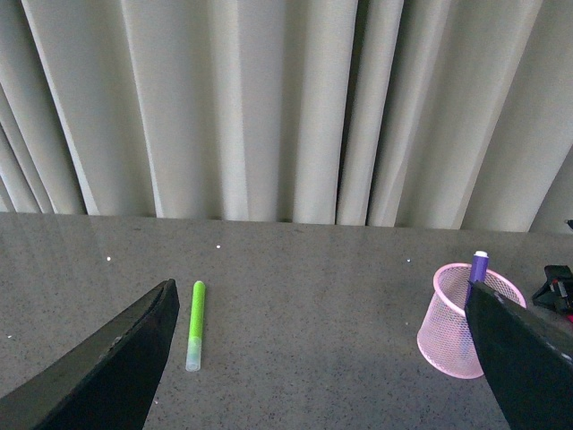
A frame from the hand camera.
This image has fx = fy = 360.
left or right to line up w/ the cup at (449,336)?
right

How far does the TCP still need to travel forward to reach the level of the cup at (449,336), in cm? Just the number.
18.8

My fingers vs the pen at (477,269): how far apart, left to right, in cm?
right by 20.4

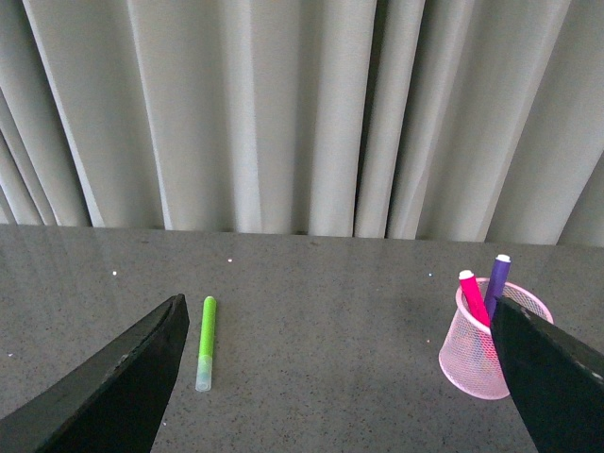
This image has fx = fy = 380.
left or right to line up w/ the pink pen at (472,297)?
right

How far does the TCP still need to travel forward to reach the level of the pink pen at (472,297), in cm? Just the number.
20.6

My fingers vs the cup at (477,354): how far apart, left to right, in cm?
right by 16.6

